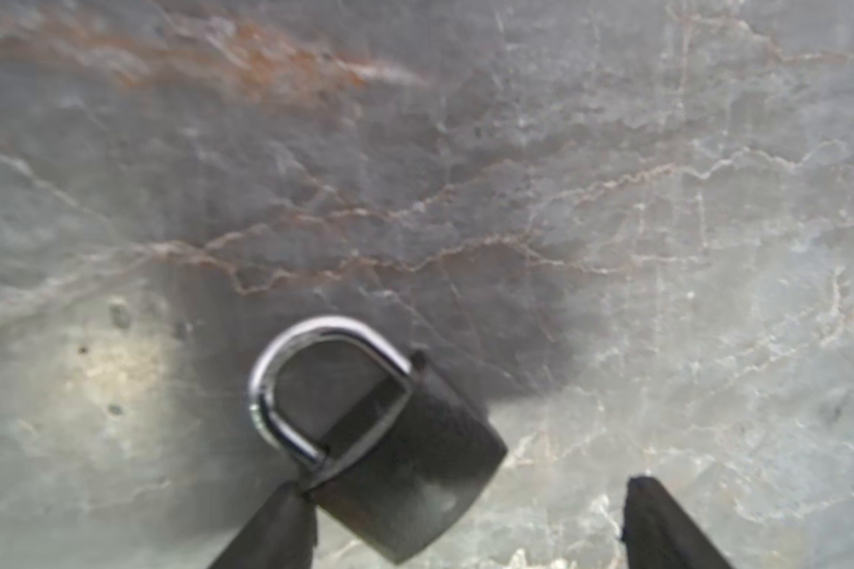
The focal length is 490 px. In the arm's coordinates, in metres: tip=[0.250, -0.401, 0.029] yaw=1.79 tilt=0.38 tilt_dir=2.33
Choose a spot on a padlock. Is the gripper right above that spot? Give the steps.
Padlock: pixel (405, 461)
Spot straight below the gripper: (452, 506)
Offset right in the image: about -0.009 m
Offset up in the image: about 0.012 m
Image right, in the arm's axes = (cos(yaw), sin(yaw)) = (cos(1.79), sin(1.79)) = (-0.217, 0.976)
Image up, in the arm's axes = (-sin(yaw), cos(yaw)) = (-0.976, -0.217)
Move = offset right * image right + offset up * image up = -0.009 * (-0.217, 0.976) + 0.012 * (-0.976, -0.217) = (-0.010, -0.011) m
Target = tip + move = (0.250, -0.401) + (-0.010, -0.011) = (0.240, -0.412) m
Distance to move = sqrt((-0.010)^2 + (-0.011)^2) = 0.015 m
Lined up (within 0.02 m)? 0.015 < 0.02, so yes
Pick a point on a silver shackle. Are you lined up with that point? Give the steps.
Silver shackle: pixel (324, 328)
Spot straight below the gripper: (452, 506)
Offset right in the image: about -0.021 m
Offset up in the image: about 0.033 m
Image right, in the arm's axes = (cos(yaw), sin(yaw)) = (cos(1.79), sin(1.79)) = (-0.217, 0.976)
Image up, in the arm's axes = (-sin(yaw), cos(yaw)) = (-0.976, -0.217)
Move = offset right * image right + offset up * image up = -0.021 * (-0.217, 0.976) + 0.033 * (-0.976, -0.217) = (-0.028, -0.028) m
Target = tip + move = (0.250, -0.401) + (-0.028, -0.028) = (0.222, -0.429) m
Distance to move = sqrt((-0.028)^2 + (-0.028)^2) = 0.040 m
Lined up (within 0.02 m)? 0.040 >= 0.02, so no
